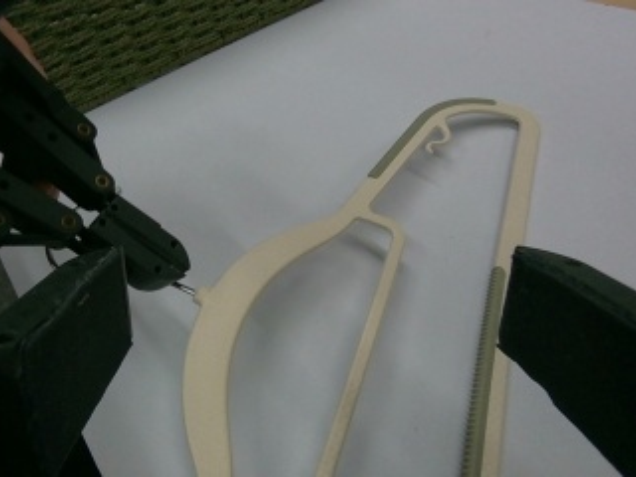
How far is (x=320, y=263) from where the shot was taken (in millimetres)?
226

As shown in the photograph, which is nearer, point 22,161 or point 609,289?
point 609,289

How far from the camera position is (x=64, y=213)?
14.5 centimetres

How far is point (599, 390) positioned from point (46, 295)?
0.313ft

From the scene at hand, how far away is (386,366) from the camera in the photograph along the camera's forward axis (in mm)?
188

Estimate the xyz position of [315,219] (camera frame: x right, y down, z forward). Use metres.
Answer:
(-0.002, -0.011, 0.247)

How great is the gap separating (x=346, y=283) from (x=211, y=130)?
17.0 cm

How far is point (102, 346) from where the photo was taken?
78 millimetres

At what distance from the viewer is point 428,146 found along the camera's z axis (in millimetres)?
281

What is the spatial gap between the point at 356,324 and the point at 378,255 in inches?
1.68

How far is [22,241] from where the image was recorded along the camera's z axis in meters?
0.14

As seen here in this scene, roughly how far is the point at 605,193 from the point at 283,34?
30.2cm

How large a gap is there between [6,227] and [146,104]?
0.24 m

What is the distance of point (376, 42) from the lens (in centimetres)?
38.4

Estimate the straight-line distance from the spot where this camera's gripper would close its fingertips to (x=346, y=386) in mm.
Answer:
90

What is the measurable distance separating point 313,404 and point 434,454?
4.9 centimetres

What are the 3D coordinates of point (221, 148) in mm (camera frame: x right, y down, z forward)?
(-68, -64, 300)

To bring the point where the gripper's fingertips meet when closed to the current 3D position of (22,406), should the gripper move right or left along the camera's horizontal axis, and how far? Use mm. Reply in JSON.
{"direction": "left", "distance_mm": 38}

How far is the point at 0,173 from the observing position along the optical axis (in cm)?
13.5

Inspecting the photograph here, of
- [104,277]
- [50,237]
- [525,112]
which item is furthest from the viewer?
[525,112]

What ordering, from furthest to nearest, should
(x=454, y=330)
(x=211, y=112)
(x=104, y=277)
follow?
(x=211, y=112), (x=454, y=330), (x=104, y=277)

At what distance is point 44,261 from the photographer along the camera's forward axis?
24.1 cm

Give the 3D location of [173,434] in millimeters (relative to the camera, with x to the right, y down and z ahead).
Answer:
(-59, 80, 172)

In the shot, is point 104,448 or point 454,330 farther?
point 454,330

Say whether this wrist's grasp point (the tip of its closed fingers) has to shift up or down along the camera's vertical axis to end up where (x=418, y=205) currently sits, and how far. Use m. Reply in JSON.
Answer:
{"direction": "up", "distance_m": 0.025}

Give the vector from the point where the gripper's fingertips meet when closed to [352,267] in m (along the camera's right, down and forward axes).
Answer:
(0.020, 0.008, 0.111)

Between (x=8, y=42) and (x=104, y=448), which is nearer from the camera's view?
(x=8, y=42)
